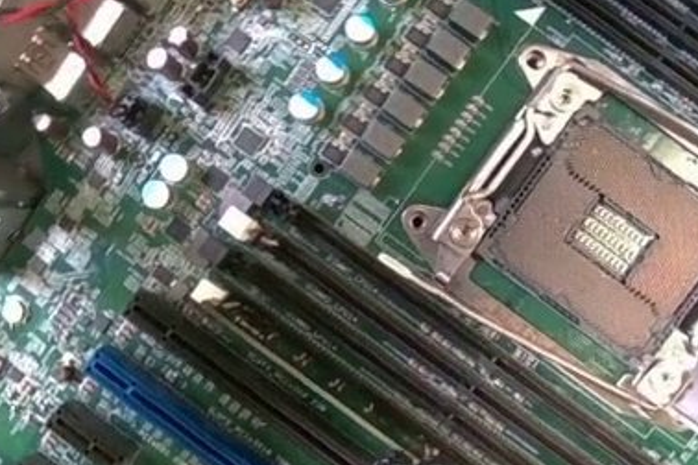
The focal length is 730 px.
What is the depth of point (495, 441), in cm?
20.7
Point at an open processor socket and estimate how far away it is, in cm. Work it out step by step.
Position in the image: (619, 227)
Opposite edges: (549, 349), (684, 118)
Span in the image = sqrt((684 - 549)**2 + (349 - 118)**2) = 268 px
Actual span ~ 7.4 cm
Distance from the camera = focal length * actual span / span in the image = 730 * 7.4 / 268 = 20.2 cm
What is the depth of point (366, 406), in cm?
21.1
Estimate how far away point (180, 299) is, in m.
0.213
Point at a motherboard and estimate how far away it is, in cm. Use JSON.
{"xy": [327, 163], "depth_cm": 21.0}
